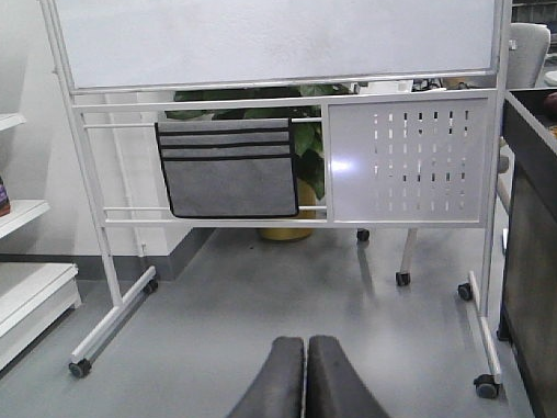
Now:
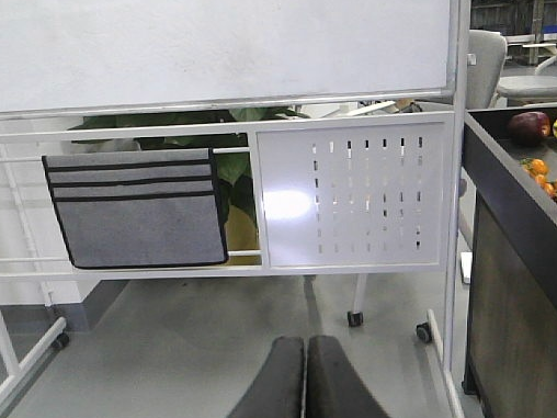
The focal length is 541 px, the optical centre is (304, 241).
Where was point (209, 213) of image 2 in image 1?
[286, 173]
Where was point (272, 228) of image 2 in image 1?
[337, 187]
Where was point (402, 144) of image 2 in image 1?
[451, 116]
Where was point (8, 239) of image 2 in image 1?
[111, 198]
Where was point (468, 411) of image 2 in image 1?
[501, 352]
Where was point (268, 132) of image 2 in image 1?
[337, 104]
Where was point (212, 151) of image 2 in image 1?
[291, 121]
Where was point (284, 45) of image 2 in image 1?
[355, 32]
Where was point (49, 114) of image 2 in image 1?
[163, 88]
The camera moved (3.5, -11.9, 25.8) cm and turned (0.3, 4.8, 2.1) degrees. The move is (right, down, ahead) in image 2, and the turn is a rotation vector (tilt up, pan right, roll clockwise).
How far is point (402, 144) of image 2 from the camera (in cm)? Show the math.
In image 1: (451, 116)
Lens distortion: small
With the camera's turn undone = (451, 116) rotated by (-0.3, -4.8, -2.1) degrees = (399, 117)
Parallax in y = 117 - 144 = -27 px
Pixels from centre = 117 - 241 = -124 px
Depth = (focal length × move down - pixels from centre × move ahead) / parallax = (541 × (-11.9) - (-124) × 25.8) / (-27) = (-6437.9 - (-3199.2)) / (-27) = -3238.7 / (-27) = 120.0 cm
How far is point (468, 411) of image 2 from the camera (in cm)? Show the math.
In image 1: (501, 352)
Lens distortion: small
With the camera's turn undone = (501, 352) rotated by (-0.3, -4.8, -2.1) degrees = (455, 346)
Parallax in y = 346 - 411 = -65 px
Pixels from centre = 346 - 241 = 105 px
Depth = (focal length × move down - pixels from centre × move ahead) / parallax = (541 × (-11.9) - 105 × 25.8) / (-65) = (-6437.9 - 2709) / (-65) = -9146.9 / (-65) = 140.7 cm
